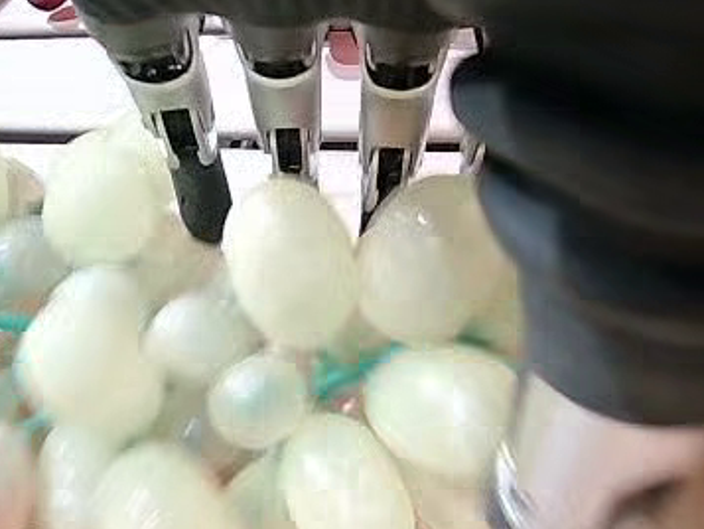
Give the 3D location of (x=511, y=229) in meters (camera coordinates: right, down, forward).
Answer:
(0.017, -0.003, 0.066)

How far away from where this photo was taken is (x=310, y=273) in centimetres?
11.1

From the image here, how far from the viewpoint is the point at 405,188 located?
11.7 centimetres

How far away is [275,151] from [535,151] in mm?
88

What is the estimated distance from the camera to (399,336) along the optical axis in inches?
4.57

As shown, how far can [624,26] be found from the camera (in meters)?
0.045

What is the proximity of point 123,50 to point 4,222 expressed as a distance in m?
0.076

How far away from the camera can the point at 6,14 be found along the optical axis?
1.043ft

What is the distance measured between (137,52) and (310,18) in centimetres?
4.1

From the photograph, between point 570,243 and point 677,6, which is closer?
point 677,6

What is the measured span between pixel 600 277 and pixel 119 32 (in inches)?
3.09

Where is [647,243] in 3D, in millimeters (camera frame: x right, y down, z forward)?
(26, -2, 57)

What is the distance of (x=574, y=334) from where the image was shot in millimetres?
64

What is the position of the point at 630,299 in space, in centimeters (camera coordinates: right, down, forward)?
(2.4, 0.3, 5.5)

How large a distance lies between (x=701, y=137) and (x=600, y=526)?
0.052m

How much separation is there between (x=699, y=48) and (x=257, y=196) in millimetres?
83

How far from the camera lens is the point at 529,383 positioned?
74 mm

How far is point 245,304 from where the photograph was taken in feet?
0.376

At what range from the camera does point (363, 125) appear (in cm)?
13.8
